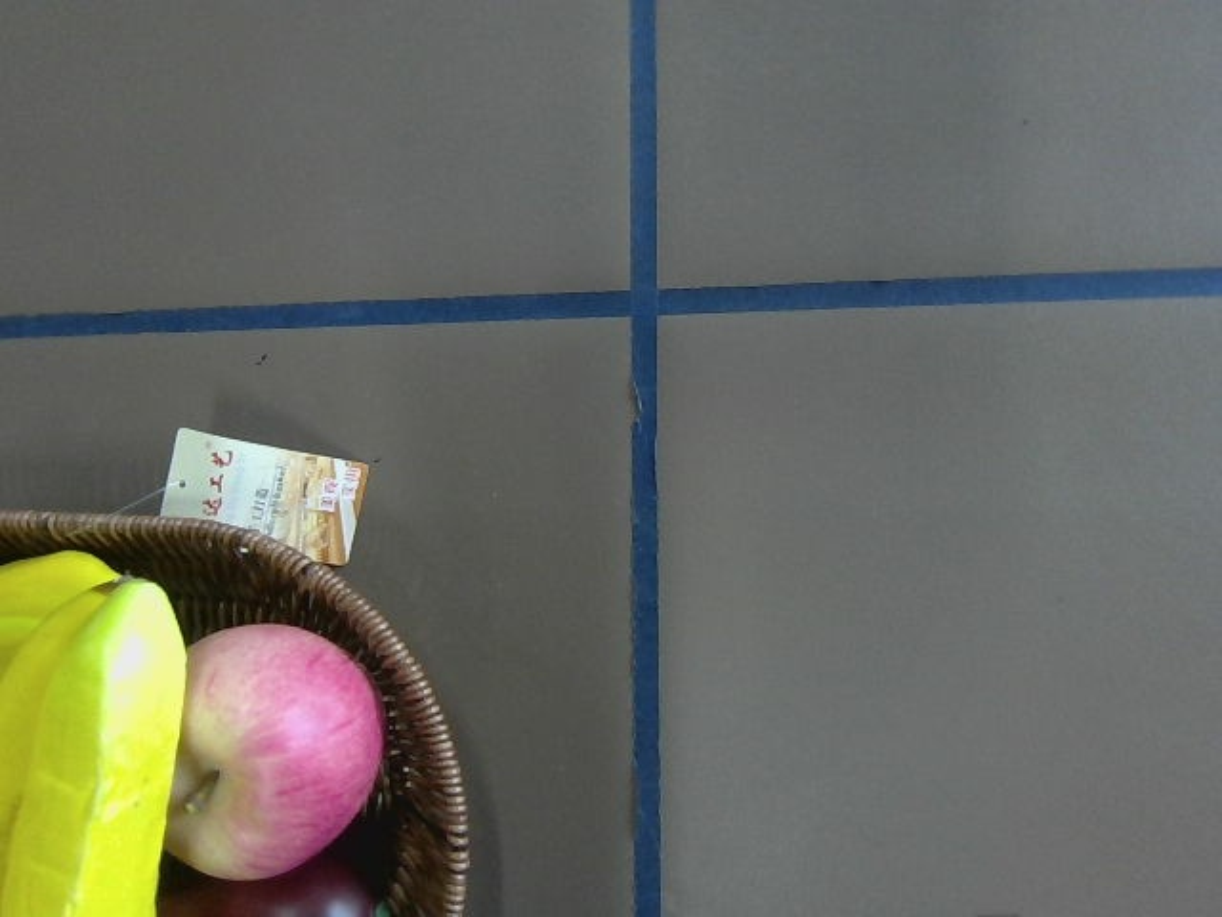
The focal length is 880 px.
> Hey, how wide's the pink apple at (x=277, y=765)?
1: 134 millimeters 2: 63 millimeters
2
